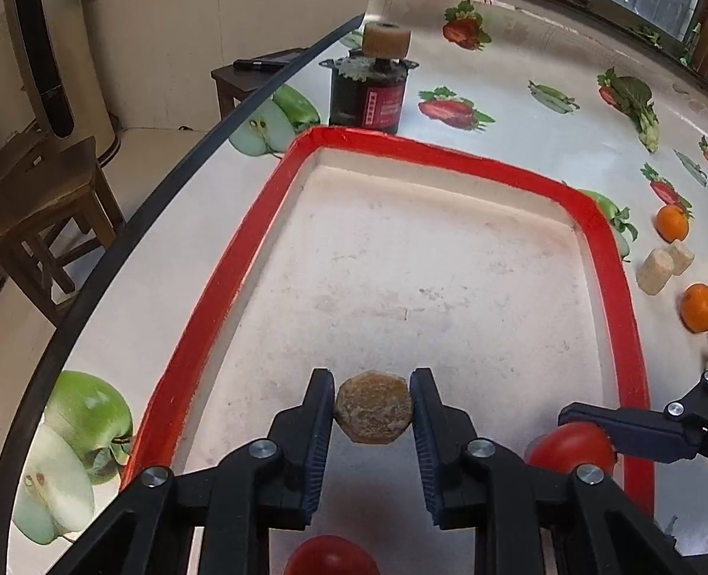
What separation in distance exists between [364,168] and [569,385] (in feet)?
0.604

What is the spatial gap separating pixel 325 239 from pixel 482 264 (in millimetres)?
90

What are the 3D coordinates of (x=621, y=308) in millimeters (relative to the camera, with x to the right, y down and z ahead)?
(149, 12, 164)

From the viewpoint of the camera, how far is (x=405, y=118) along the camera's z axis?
29.7 cm

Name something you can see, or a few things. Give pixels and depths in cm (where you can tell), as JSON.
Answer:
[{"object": "wooden stool", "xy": [34, 193]}, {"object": "dark jar", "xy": [368, 97], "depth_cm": 23.6}, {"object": "red-rimmed white tray", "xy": [223, 282], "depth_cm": 15.3}]

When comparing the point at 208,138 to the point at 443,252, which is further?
the point at 208,138

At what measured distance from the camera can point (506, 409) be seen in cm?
15.2

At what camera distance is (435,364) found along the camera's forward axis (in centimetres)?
16.3

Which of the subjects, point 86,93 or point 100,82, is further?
point 100,82

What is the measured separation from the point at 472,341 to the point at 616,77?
585mm

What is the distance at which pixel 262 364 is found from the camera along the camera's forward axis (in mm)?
157

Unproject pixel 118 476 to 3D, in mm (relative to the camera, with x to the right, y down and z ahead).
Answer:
(-102, 80, 116)

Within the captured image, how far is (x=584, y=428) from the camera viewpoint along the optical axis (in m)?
0.101

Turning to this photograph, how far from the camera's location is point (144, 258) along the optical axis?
0.166 meters

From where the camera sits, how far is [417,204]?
225 mm

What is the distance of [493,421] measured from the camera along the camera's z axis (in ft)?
0.485

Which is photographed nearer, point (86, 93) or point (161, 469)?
point (161, 469)

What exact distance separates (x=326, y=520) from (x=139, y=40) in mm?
1890
